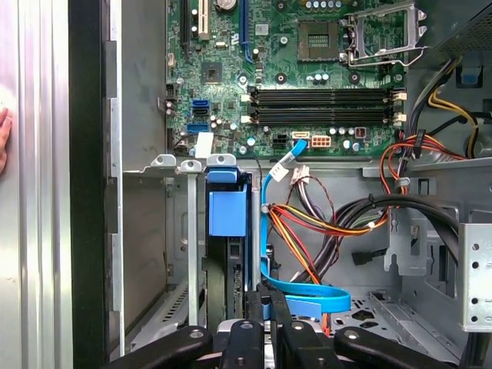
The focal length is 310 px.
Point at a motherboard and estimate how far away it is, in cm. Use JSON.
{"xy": [262, 74], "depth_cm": 31.3}
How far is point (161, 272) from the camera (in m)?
0.307
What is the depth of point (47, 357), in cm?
35.5
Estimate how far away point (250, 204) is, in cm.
18.8
